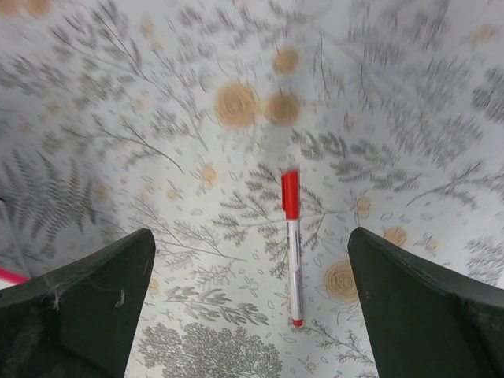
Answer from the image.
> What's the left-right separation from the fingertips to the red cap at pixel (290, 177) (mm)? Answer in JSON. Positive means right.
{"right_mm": 33}
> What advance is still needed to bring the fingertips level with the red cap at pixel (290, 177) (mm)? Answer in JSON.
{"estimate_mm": 117}
